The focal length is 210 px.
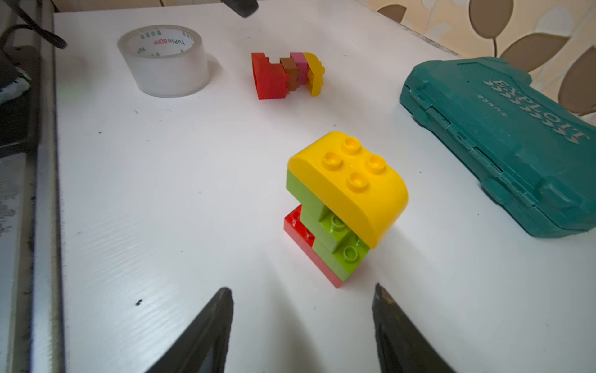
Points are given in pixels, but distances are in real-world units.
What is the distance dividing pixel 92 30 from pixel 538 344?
2.191ft

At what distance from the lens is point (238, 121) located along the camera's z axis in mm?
263

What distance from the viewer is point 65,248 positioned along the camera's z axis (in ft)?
0.512

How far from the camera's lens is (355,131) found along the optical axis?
27.7cm

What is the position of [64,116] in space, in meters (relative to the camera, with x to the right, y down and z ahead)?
(-0.267, -0.069, 0.233)

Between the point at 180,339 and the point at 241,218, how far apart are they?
0.404 ft

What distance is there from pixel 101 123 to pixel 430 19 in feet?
2.346

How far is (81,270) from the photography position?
149 millimetres

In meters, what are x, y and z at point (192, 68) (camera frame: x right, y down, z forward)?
(-0.149, -0.143, 0.279)

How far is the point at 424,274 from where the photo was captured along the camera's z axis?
0.177m

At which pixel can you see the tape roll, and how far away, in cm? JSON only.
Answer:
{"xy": [163, 61], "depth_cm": 25.4}

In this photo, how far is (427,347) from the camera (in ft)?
0.218

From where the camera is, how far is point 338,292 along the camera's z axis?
0.528 feet

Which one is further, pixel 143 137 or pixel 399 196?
pixel 143 137

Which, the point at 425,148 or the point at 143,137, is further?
the point at 425,148

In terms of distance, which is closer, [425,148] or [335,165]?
[335,165]

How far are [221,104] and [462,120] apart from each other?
0.299m

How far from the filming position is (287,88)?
12.08 inches
